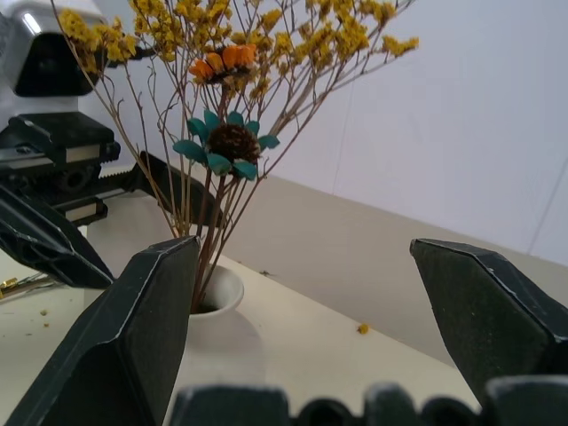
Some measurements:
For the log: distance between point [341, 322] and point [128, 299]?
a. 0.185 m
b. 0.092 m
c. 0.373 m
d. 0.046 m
c

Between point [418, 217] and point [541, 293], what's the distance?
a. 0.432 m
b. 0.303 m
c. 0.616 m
c

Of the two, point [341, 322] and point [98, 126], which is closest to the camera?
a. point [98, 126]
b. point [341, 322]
a

